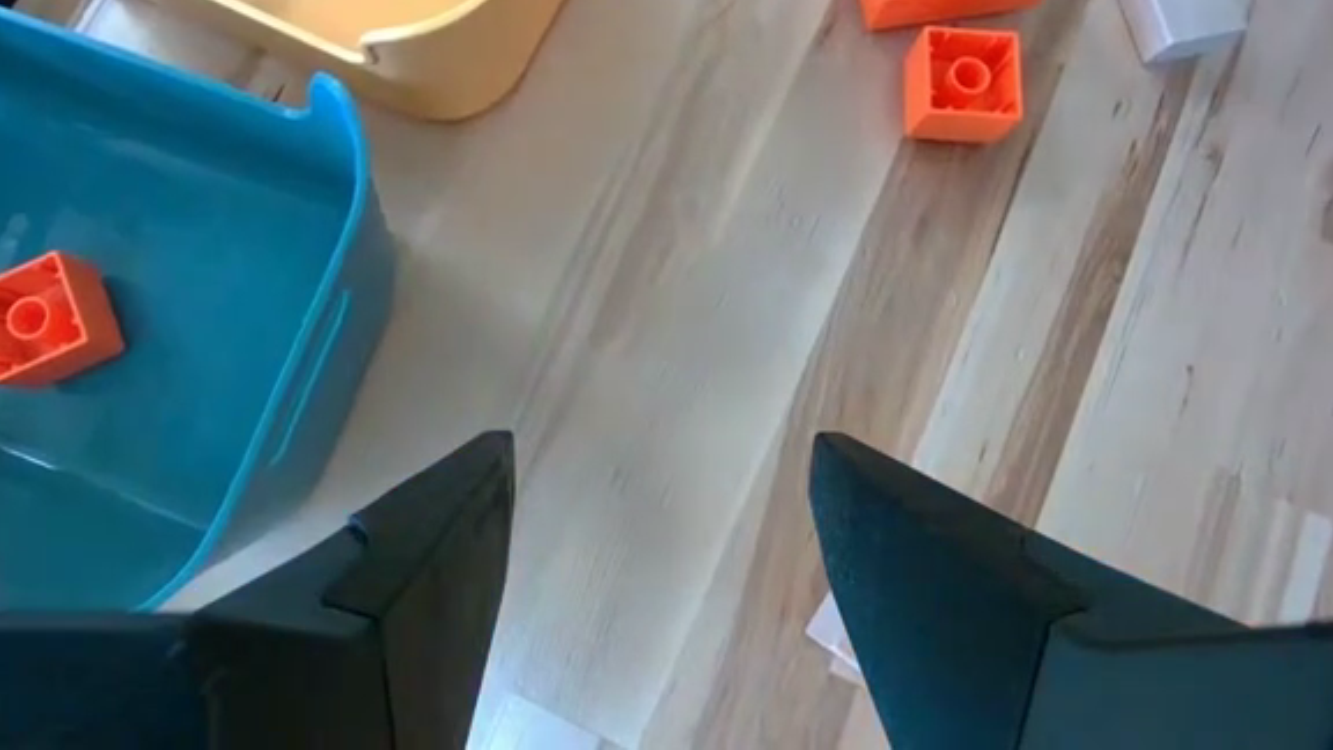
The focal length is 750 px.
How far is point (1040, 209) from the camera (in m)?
0.264
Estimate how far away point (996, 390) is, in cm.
25.2
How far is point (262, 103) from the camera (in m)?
0.218
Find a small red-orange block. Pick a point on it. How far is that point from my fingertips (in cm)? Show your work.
Where the fingertips would meet: at (676, 471), depth ≈ 11.0 cm
Small red-orange block: at (38, 311), depth ≈ 23.7 cm
Ahead = object depth - fingertip depth = 23.7 - 11.0 = 12.7 cm
Right of the fingertips ≈ -19.2 cm
Down from the fingertips ≈ -2.8 cm
Distance = √(ahead² + right² + down²) = √(12.7² + (-19.2)² + (-2.8)²) = 23.2 cm
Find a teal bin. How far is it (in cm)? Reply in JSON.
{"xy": [59, 494], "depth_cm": 23.8}
